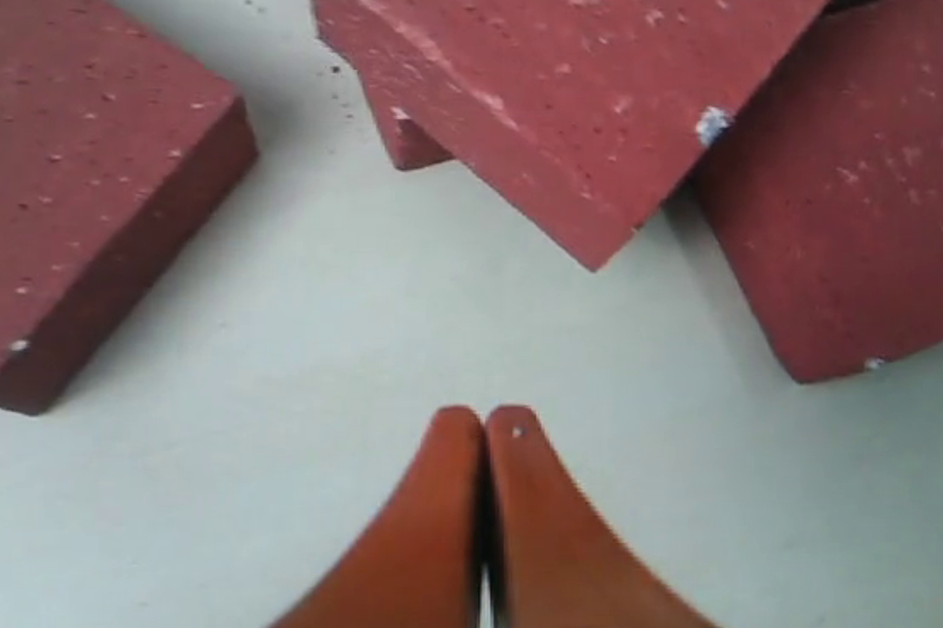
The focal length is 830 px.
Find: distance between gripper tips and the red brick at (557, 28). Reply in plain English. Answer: 5.9 inches from the fingertips.
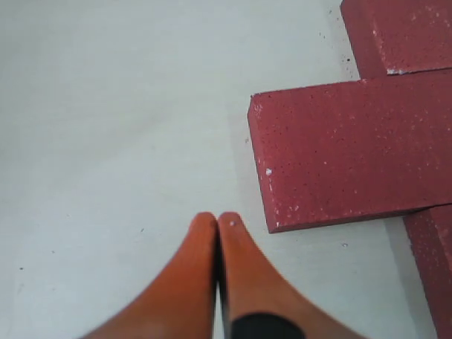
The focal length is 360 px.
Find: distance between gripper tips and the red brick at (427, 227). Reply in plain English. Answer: 10.2 inches from the fingertips.
